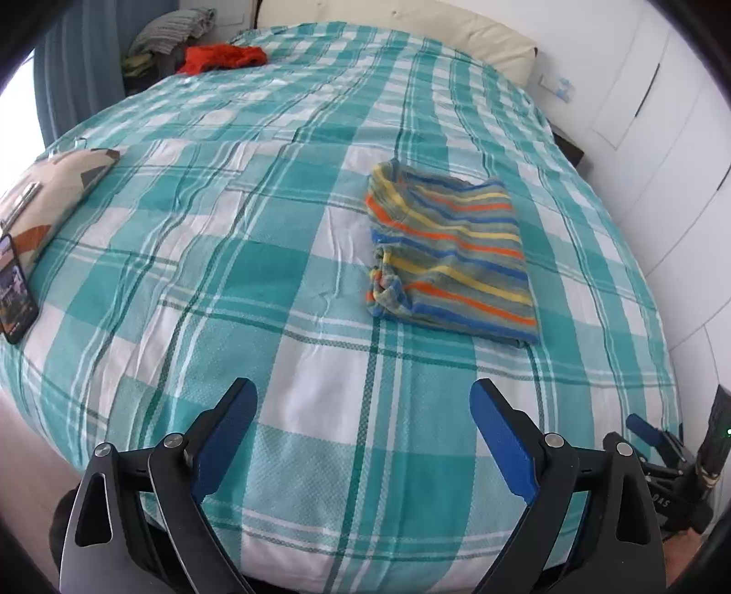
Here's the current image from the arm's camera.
### depth of the spot at pixel column 558, row 120
(Unit: millimeters) Reply in plain English.
It's 1250mm away.

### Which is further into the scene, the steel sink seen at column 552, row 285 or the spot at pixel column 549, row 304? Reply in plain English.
The camera can't see the steel sink from here.

### How far does the camera sit from the spot at pixel column 407, row 308 in millimeters? Reply in plain English.
About 244mm from the camera.

### Locate the teal plaid bedspread with one point.
column 273, row 283

### Is a small striped sweater in the frame? Answer yes or no.
yes

